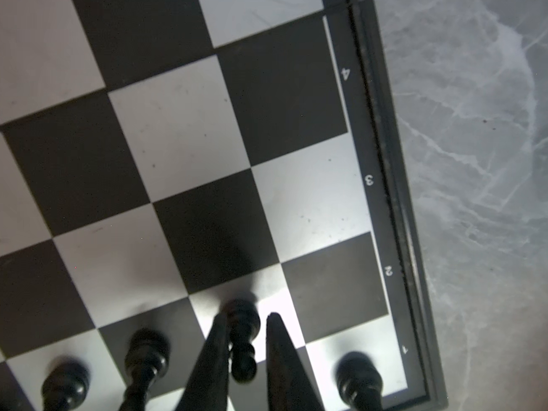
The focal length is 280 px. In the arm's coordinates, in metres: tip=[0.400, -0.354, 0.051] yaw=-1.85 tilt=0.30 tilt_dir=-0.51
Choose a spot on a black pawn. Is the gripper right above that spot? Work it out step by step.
Black pawn: pixel (240, 311)
Spot straight below the gripper: (246, 332)
Error right in the picture ≈ -0.001 m
Error up in the picture ≈ 0.000 m
Picture right, in the arm's axes = (cos(yaw), sin(yaw)) = (cos(-1.85), sin(-1.85)) = (-0.276, -0.961)
Picture up, in the arm's axes = (-sin(yaw), cos(yaw)) = (0.961, -0.276)
Move = error right × picture right + error up × picture up = -0.001 × (-0.276, -0.961) + 0.000 × (0.961, -0.276) = (0.000, 0.001) m
Goal = tip + move = (0.400, -0.354) + (0.000, 0.001) = (0.400, -0.353) m
Distance to move = √(0.000² + 0.001²) = 0.001 m
Lined up (within 0.02 m)? 0.001 < 0.02, so yes
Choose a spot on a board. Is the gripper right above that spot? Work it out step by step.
Board: pixel (128, 153)
Spot straight below the gripper: (246, 332)
Error right in the picture ≈ -0.038 m
Error up in the picture ≈ 0.055 m
Picture right, in the arm's axes = (cos(yaw), sin(yaw)) = (cos(-1.85), sin(-1.85)) = (-0.276, -0.961)
Picture up, in the arm's axes = (-sin(yaw), cos(yaw)) = (0.961, -0.276)
Move = error right × picture right + error up × picture up = -0.038 × (-0.276, -0.961) + 0.055 × (0.961, -0.276) = (0.063, 0.021) m
Goal = tip + move = (0.400, -0.354) + (0.063, 0.021) = (0.463, -0.333) m
Distance to move = √(0.063² + 0.021²) = 0.066 m
Lined up (within 0.02 m)? 0.066 ≥ 0.02, so no
